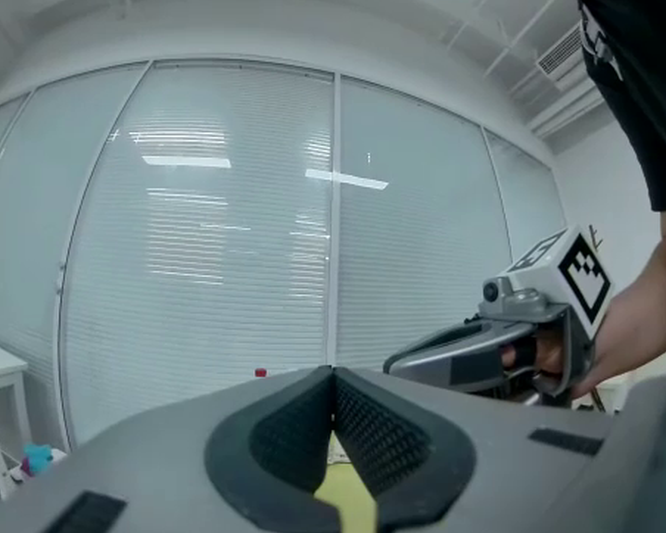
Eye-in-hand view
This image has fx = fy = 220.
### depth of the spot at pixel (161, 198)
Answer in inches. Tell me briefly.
From the viewpoint of this photo, the spot at pixel (161, 198) is 28.8 in away.

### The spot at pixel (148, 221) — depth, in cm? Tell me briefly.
The spot at pixel (148, 221) lies at roughly 70.6 cm from the camera.

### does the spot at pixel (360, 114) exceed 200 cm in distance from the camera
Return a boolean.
false

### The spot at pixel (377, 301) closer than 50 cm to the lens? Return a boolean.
false

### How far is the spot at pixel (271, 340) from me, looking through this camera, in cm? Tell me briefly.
Looking through the camera, the spot at pixel (271, 340) is about 76.7 cm away.

